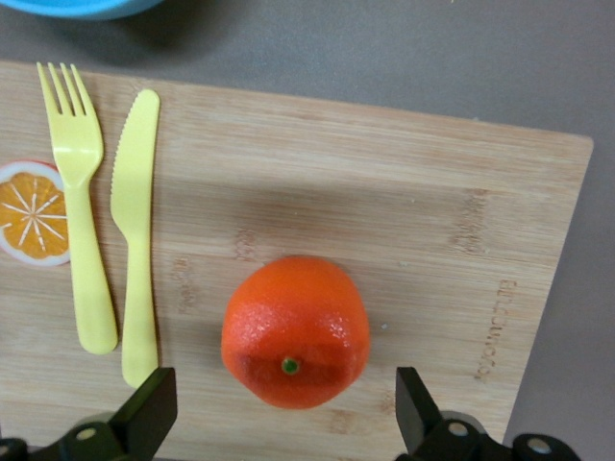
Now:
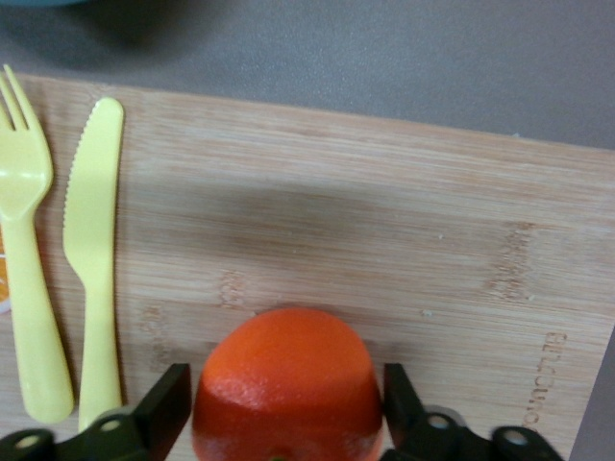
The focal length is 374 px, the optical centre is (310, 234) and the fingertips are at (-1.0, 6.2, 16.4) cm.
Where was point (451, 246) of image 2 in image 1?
[421, 208]
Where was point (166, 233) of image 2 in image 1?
[193, 199]
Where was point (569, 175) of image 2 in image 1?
[515, 150]
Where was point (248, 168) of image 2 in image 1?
[259, 145]
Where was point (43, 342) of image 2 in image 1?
[95, 288]
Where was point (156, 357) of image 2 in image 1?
[183, 301]
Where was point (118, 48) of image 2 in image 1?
[153, 49]
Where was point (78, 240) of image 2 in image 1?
[123, 205]
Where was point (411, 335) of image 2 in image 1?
[391, 282]
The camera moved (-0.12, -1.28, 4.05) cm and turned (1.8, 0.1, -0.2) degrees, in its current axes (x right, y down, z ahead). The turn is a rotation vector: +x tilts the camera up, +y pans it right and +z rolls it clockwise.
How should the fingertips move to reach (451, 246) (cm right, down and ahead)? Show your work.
In image 1: (421, 208)
Lens distortion: small
With the camera's turn undone = (421, 208) rotated by (-1.8, -0.1, 0.2) degrees = (420, 220)
Disparity in x = 420 − 451 = -31 px
Pixels from centre = 420 − 310 = 110 px
Depth = (focal length × move right − pixels from centre × move ahead) ÷ disparity = (374 × (-0.12) − 110 × 4.05) ÷ (-31) = (-44.88 − 445.5) ÷ (-31) = -490.38 ÷ (-31) = 15.8 cm
Right of the camera = (x − centre x) × depth ÷ focal length = (451 − 310) × 15.8 ÷ 374 = 6.0 cm
Down from the camera = (y − centre y) × depth ÷ focal length = (246 − 234) × 15.8 ÷ 374 = 0.5 cm
From the fingertips = (right, down, depth) − fingertips = (6.0, 0.5, 15.8) − (-1.0, 6.2, 16.4) = (7.0, -5.7, -0.6) cm
Between the fingers? no
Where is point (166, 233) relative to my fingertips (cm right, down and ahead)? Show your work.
In image 1: (193, 199)
Lens distortion: small
With the camera's turn undone = (193, 199) rotated by (-1.8, -0.1, 0.2) degrees = (193, 210)
Disparity in x = 193 − 166 = 27 px
Pixels from centre = 193 − 310 = -117 px
Depth = (focal length × move right − pixels from centre × move ahead) ÷ disparity = (374 × (-0.12) − (-117) × 4.05) ÷ 27 = (-44.88 − (-473.85)) ÷ 27 = 428.97 ÷ 27 = 15.9 cm
Right of the camera = (x − centre x) × depth ÷ focal length = (166 − 310) × 15.9 ÷ 374 = -6.1 cm
Down from the camera = (y − centre y) × depth ÷ focal length = (233 − 234) × 15.9 ÷ 374 = 0.0 cm
From the fingertips = (right, down, depth) − fingertips = (-6.1, 0.0, 15.9) − (-1.0, 6.2, 16.4) = (-5.1, -6.2, -0.5) cm
Between the fingers? no
